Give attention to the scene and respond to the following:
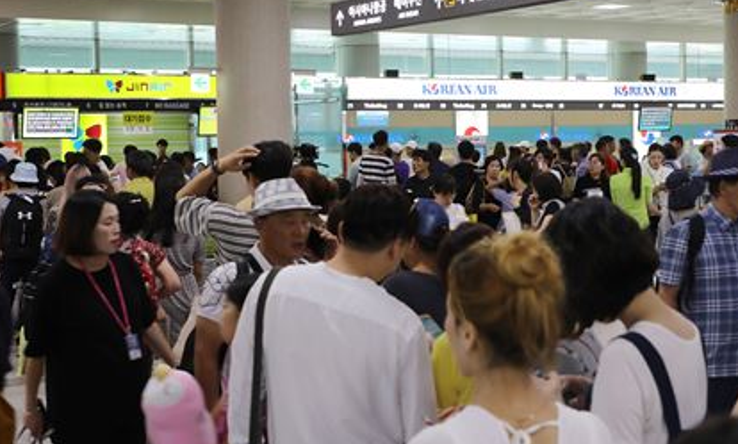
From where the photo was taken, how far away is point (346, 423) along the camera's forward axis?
8.91 feet

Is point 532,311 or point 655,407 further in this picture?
point 655,407

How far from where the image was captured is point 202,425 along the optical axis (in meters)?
3.14

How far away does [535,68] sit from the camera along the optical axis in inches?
1069

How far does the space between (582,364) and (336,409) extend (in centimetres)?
77

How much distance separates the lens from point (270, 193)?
3907 millimetres

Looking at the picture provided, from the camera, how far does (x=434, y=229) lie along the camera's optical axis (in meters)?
3.94

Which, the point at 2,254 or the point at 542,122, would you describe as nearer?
the point at 2,254

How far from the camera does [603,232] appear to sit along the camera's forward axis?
2.78 m

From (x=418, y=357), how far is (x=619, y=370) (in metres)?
0.46

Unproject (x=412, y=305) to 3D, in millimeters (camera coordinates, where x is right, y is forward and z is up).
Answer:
(136, 3644, -261)

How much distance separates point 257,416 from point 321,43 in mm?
22070

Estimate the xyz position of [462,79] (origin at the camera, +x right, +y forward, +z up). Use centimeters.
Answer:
(177, 2197, 269)

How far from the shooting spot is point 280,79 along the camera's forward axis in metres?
13.2

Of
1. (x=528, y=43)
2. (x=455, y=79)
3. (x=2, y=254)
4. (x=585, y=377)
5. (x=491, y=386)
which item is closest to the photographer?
(x=491, y=386)

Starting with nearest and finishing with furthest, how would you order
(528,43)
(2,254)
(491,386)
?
(491,386), (2,254), (528,43)

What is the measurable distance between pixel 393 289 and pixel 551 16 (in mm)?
19866

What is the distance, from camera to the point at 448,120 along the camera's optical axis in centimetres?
2224

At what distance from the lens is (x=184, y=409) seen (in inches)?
120

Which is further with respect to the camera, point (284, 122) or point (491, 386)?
point (284, 122)

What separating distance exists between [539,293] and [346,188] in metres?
6.68

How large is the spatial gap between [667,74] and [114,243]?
25780 mm

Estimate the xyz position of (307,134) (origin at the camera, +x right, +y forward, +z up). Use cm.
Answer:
(-109, 2093, 156)
